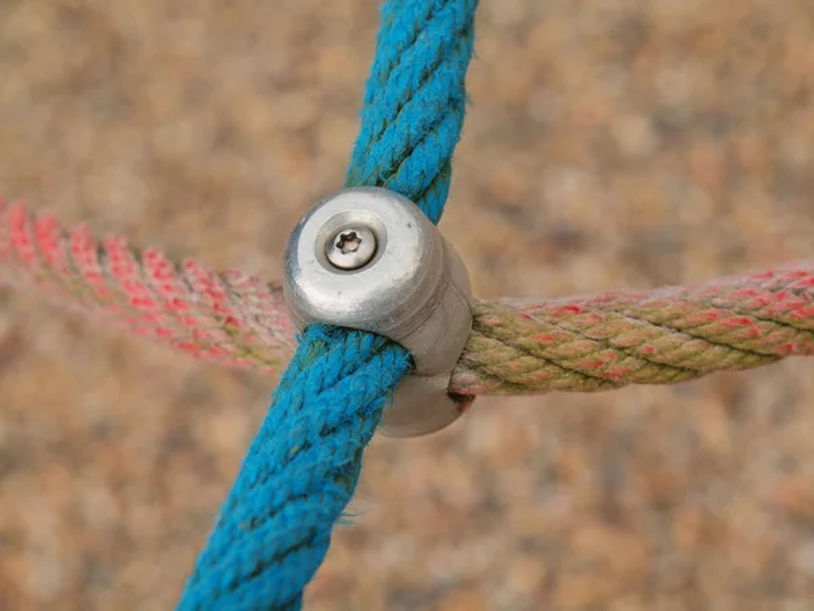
What width must the gripper clear to close on the stainless steel fitting (mm)? Format: JSON Answer: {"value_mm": 29}
What's the depth to the stainless steel fitting (mm)? Format: JSON Answer: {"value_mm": 232}
What is the longest measurement of the stainless steel fitting (mm)? Format: JSON Answer: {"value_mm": 42}
